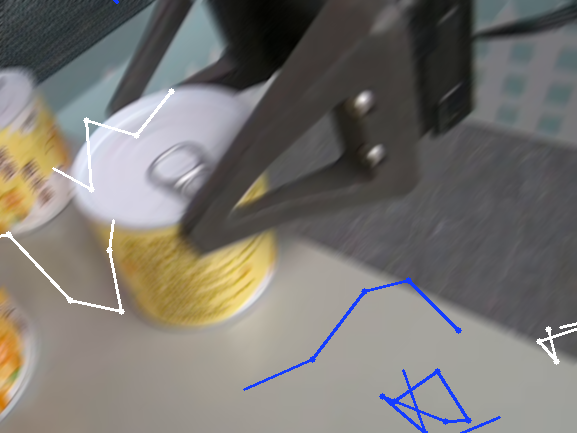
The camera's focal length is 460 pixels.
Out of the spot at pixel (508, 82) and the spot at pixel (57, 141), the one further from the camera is the spot at pixel (508, 82).
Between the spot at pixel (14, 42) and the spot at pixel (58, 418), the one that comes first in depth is the spot at pixel (58, 418).
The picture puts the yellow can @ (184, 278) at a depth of 6.7 in.
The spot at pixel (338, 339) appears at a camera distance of 7.2 in.
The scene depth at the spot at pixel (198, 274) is 6.7 in.
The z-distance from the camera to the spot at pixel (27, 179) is 9.4 in.
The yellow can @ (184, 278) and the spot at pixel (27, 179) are 5.3 in apart.
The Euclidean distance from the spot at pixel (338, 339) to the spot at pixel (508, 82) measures 29.9 in.
